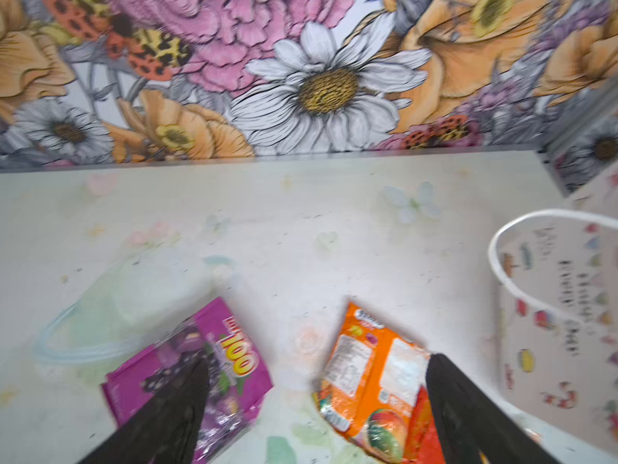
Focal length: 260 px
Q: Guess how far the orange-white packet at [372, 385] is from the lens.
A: 33.6 cm.
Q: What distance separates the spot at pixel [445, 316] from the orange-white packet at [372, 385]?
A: 16.6 cm.
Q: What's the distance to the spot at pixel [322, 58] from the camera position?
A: 38.7 cm.
